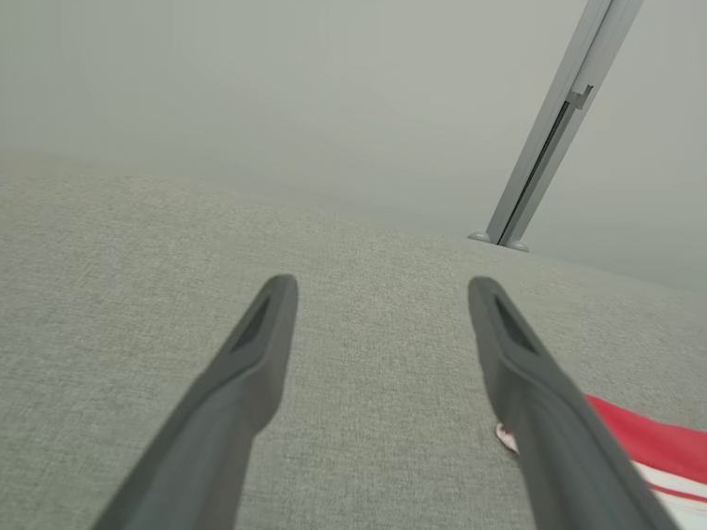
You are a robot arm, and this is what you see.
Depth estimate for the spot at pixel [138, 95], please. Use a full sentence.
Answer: From where the picture was taken, the spot at pixel [138, 95] is about 0.675 m away.
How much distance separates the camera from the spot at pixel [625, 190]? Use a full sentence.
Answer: The camera's distance to the spot at pixel [625, 190] comes out to 0.698 m.
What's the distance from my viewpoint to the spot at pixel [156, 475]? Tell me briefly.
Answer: The spot at pixel [156, 475] sits 0.062 m from the camera.
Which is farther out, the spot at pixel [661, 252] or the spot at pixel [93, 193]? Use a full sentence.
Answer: For the spot at pixel [661, 252] versus the spot at pixel [93, 193], the deeper object is the spot at pixel [661, 252].
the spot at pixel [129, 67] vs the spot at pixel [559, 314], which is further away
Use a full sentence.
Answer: In this photo, of the spot at pixel [129, 67] and the spot at pixel [559, 314], the more distant one is the spot at pixel [129, 67].
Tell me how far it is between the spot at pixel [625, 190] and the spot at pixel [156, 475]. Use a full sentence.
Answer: The estimated distance from the spot at pixel [156, 475] to the spot at pixel [625, 190] is 0.801 m.
